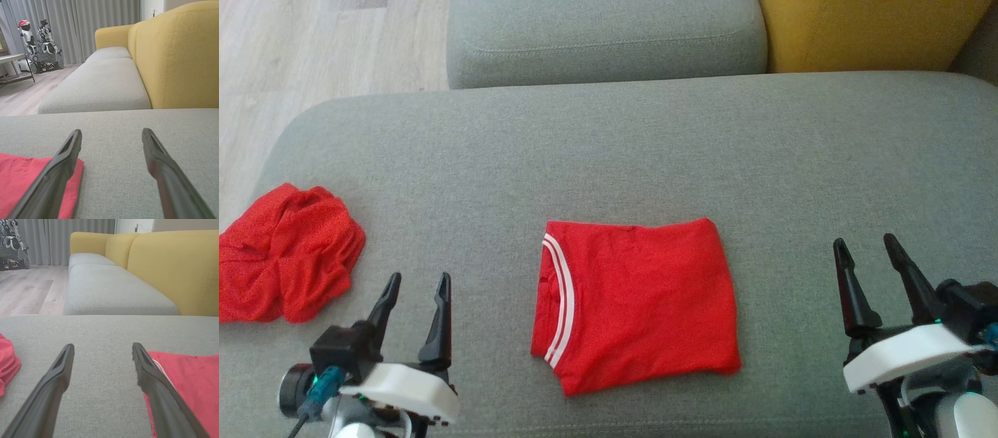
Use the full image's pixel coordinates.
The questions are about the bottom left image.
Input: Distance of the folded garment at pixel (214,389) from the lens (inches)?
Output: approximately 9.0 inches
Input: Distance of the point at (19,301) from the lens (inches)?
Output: approximately 57.7 inches
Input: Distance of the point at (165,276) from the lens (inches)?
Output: approximately 37.2 inches
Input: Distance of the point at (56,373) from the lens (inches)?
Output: approximately 3.0 inches
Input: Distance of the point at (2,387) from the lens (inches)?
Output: approximately 8.5 inches
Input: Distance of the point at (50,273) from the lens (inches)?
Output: approximately 105.4 inches
